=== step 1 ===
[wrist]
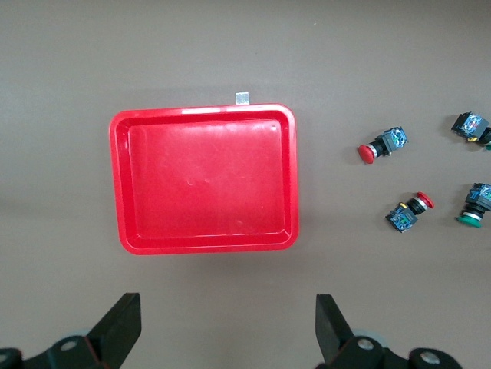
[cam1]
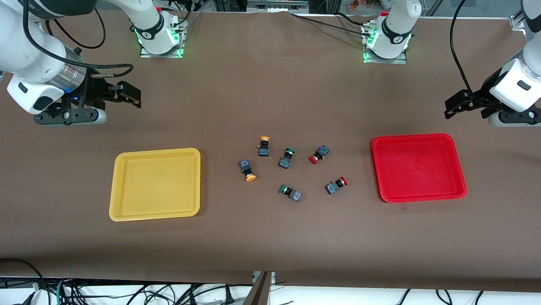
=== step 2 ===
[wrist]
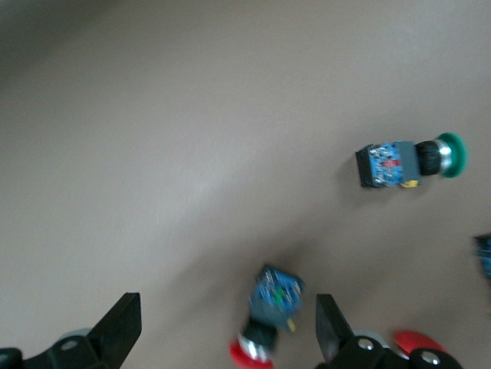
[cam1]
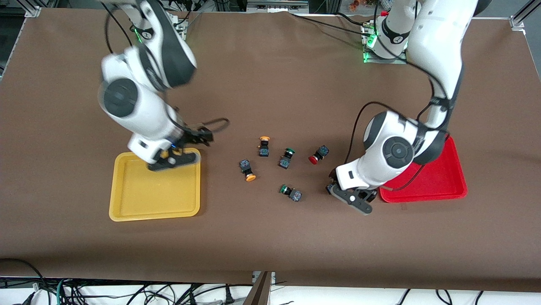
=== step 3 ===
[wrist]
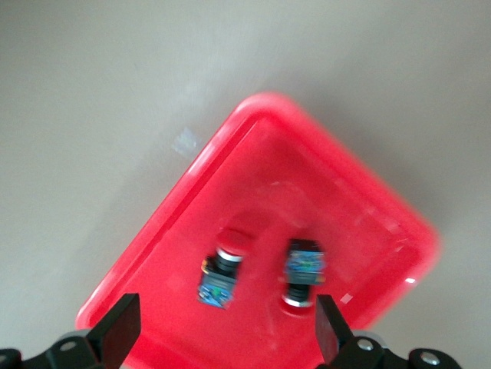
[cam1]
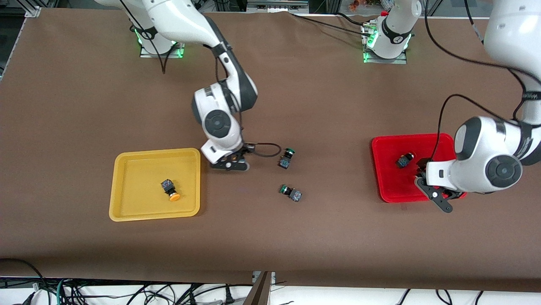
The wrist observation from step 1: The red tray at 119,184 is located 45 cm from the end effector's fingertips.
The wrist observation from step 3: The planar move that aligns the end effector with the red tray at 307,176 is 7 cm to the right and 6 cm up.
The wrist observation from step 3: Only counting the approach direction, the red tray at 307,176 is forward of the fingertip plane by 14 cm.
